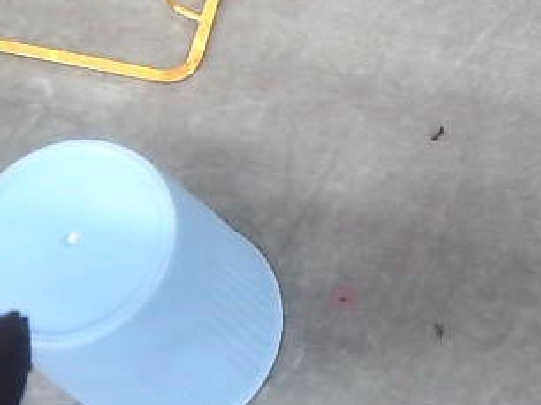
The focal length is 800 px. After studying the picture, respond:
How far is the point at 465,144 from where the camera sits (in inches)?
12.54

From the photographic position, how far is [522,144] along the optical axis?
1.034 ft

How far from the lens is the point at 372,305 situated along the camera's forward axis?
11.90 inches

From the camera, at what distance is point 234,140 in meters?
0.334

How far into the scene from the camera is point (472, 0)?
341 mm

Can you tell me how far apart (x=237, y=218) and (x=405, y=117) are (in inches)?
3.17

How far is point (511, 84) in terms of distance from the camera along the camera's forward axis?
1.065ft

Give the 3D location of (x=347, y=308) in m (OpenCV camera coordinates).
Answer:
(0.029, 0.040, 0.303)

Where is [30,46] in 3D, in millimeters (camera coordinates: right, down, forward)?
(-106, -70, 361)

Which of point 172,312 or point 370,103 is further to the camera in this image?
point 370,103

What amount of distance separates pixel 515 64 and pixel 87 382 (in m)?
0.212

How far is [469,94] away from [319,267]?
9.6 cm

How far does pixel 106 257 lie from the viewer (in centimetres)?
20.9

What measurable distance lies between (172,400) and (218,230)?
0.056 m

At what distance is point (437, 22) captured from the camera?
340mm

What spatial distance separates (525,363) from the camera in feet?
0.942

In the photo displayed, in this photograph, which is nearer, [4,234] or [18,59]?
[4,234]

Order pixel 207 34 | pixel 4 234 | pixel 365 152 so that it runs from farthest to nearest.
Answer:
pixel 207 34 > pixel 365 152 > pixel 4 234

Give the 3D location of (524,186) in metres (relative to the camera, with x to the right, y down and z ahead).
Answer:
(0.100, -0.006, 0.309)

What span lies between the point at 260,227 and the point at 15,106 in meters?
0.123

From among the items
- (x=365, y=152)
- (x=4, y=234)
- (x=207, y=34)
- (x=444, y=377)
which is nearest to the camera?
(x=4, y=234)

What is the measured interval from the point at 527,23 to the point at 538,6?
1.0 centimetres

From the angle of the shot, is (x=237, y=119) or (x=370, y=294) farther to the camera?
(x=237, y=119)
